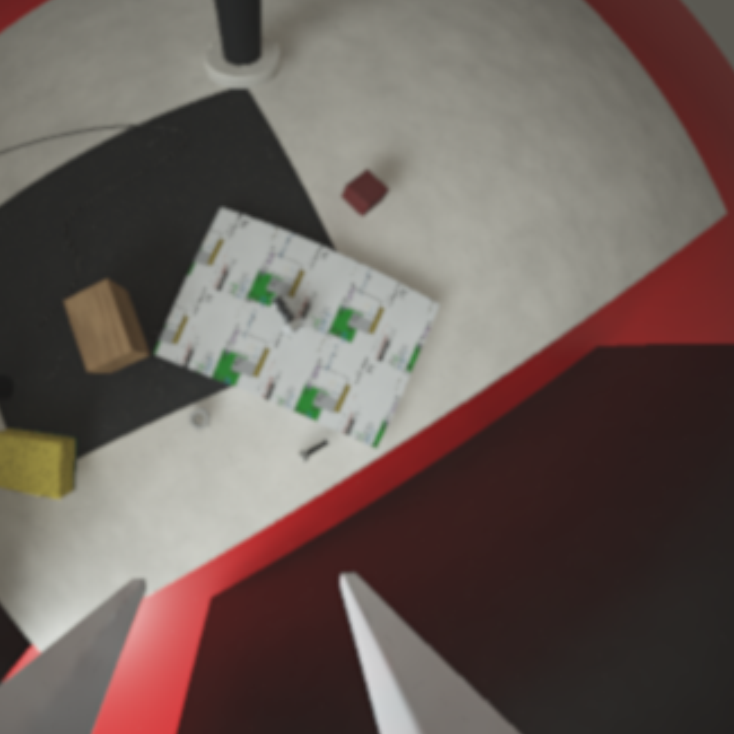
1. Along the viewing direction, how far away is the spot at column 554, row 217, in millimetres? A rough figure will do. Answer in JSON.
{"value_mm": 495}
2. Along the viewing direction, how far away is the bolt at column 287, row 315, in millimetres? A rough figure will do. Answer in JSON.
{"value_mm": 384}
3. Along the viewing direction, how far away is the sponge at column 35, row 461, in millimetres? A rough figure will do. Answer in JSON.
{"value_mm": 307}
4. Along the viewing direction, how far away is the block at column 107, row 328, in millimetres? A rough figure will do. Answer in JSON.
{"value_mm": 317}
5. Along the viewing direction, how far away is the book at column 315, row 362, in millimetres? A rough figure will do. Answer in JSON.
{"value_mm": 402}
